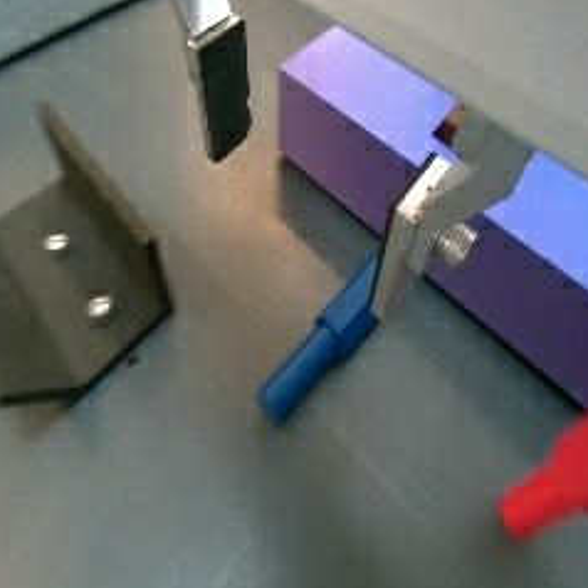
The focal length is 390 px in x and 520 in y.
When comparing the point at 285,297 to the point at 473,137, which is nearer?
the point at 473,137

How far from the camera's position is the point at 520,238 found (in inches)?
7.29

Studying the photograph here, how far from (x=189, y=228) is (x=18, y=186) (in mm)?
128

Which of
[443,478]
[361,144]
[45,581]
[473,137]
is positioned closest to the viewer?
[473,137]

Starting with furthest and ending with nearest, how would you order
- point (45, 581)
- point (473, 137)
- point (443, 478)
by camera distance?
point (443, 478)
point (45, 581)
point (473, 137)

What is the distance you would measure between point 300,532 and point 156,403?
0.086 m

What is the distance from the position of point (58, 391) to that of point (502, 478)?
0.216 metres

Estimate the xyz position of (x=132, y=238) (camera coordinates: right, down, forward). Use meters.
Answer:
(-0.082, -0.021, 0.191)

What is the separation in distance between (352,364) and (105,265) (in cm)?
15.1

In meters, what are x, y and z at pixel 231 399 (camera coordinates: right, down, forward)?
(-0.033, 0.041, 0.199)

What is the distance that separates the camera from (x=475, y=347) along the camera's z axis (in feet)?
0.725

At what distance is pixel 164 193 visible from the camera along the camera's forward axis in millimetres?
265

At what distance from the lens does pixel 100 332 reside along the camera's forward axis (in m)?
0.205

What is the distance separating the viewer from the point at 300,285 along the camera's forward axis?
0.770 ft

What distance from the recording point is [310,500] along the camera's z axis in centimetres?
17.9

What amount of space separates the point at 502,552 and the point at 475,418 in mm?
47

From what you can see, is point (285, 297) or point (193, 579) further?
point (285, 297)

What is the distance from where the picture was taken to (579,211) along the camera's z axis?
0.642 ft

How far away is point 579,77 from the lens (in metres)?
0.053

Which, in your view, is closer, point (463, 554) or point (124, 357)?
point (463, 554)

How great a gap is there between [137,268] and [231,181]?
0.294ft

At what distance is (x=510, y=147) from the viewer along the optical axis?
8.1 centimetres

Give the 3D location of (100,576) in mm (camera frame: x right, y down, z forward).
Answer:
(-82, 90, 160)
